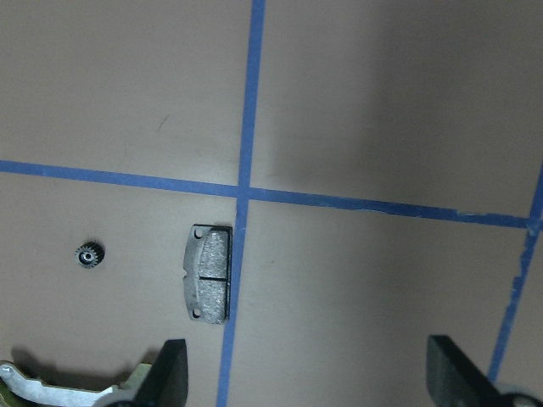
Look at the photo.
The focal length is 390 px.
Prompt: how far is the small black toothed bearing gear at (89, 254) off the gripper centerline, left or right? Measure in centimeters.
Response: 17.4 cm to the left.

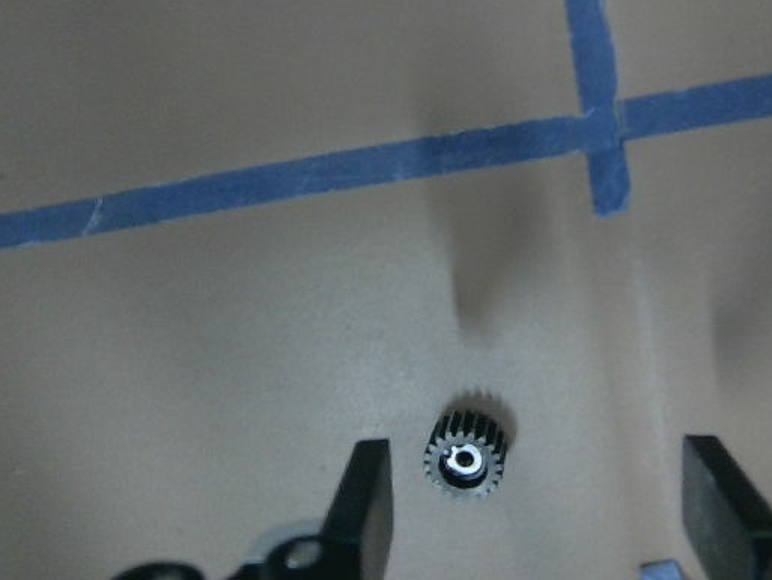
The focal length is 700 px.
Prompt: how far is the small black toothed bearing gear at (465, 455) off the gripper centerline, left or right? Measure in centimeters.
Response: 1.7 cm to the left.

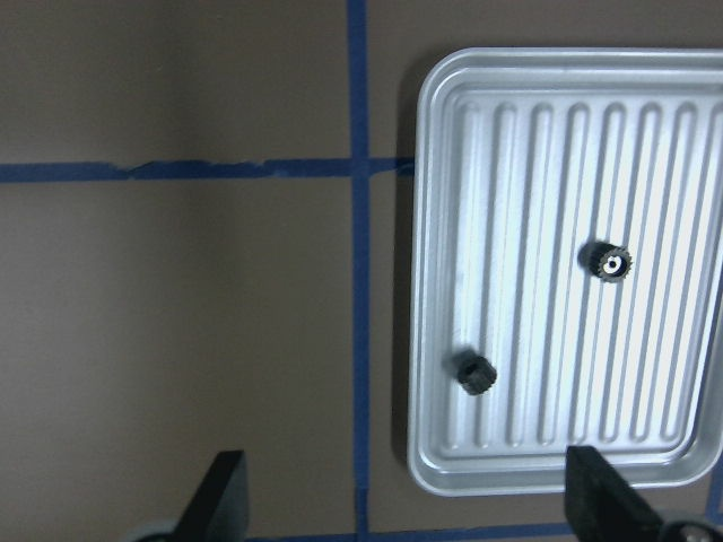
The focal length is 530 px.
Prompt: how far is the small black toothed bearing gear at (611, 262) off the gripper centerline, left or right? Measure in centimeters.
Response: 13.0 cm to the right.

